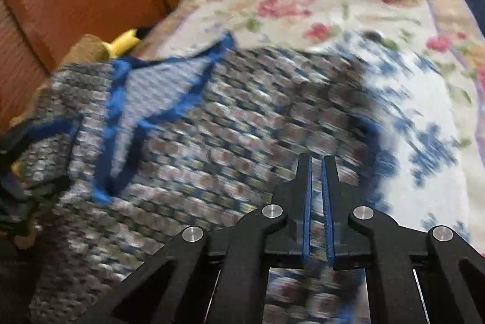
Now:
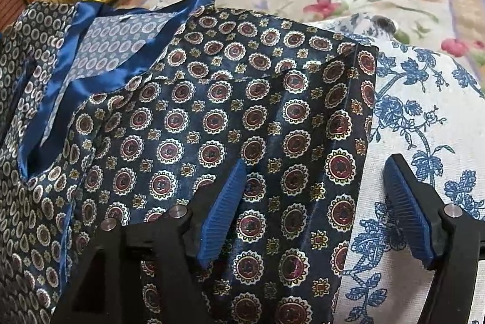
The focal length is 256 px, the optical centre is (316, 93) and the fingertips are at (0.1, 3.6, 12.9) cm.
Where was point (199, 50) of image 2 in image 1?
[238, 82]
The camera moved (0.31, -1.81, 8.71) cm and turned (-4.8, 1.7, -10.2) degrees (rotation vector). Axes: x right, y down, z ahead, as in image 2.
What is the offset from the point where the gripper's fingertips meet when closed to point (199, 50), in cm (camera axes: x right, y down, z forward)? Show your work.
Same point in image 1: (238, 82)
Lens distortion: too large to triangulate
Depth ~ 15.3 cm
Right of the camera ~ -7.6 cm
Down from the camera ~ -2.8 cm
Offset = (right, down, depth) - fingertips = (-7.6, -2.8, 15.3) - (0.1, 3.6, 12.9) = (-7.7, -6.4, 2.4) cm
If I closed now, would that point be between the fingertips? no
